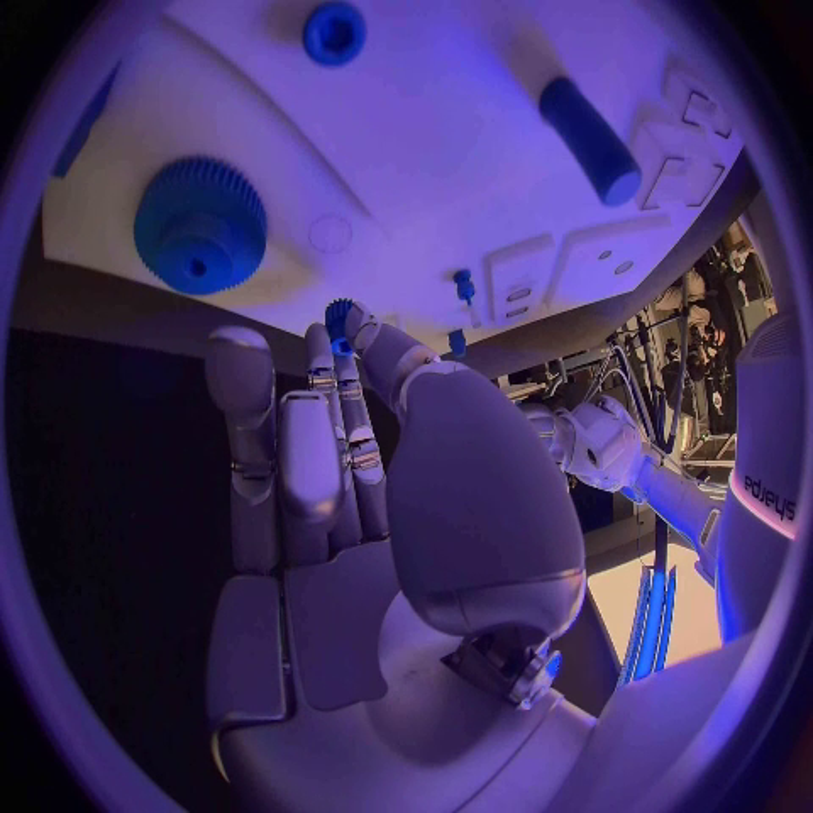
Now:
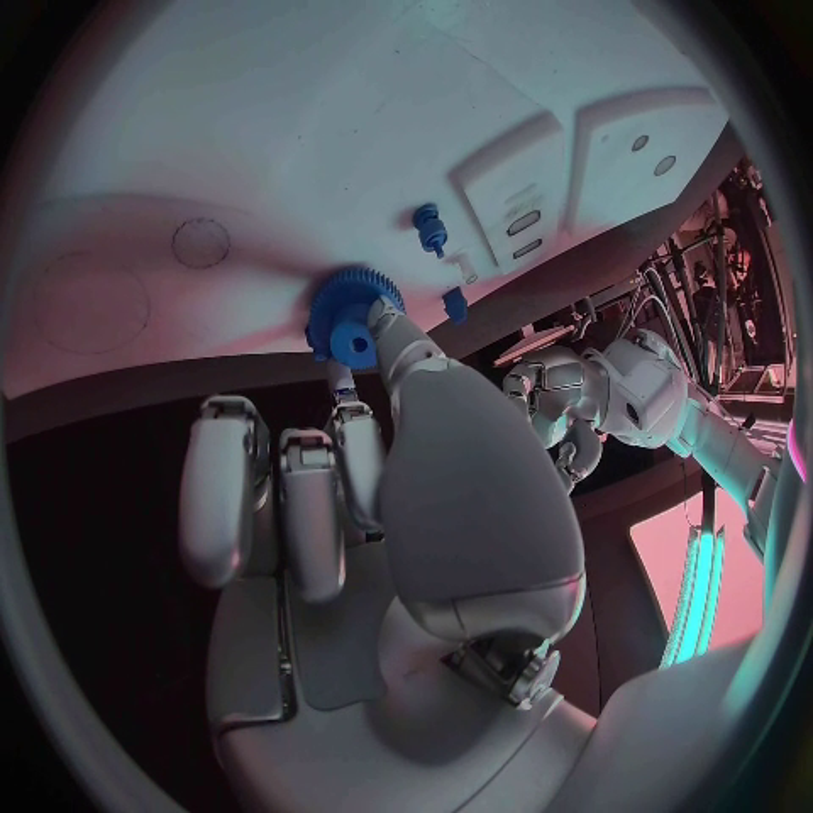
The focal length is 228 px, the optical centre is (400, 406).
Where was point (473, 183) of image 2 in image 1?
[497, 265]
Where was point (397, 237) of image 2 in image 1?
[438, 286]
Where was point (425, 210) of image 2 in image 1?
[463, 273]
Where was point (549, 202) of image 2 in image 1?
[538, 285]
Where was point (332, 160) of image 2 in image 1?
[430, 228]
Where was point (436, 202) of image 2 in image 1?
[471, 270]
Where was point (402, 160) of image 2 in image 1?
[463, 241]
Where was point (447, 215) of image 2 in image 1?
[476, 280]
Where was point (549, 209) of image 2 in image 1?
[537, 289]
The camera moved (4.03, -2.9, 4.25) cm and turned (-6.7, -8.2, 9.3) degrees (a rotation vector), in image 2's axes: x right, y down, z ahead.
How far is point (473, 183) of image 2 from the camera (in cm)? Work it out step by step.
Same point in image 1: (497, 265)
Lens distortion: too large to triangulate
Depth: about 7.9 cm
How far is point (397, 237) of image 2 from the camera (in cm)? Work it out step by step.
Same point in image 1: (438, 286)
Lens distortion: too large to triangulate
Depth: about 10.9 cm
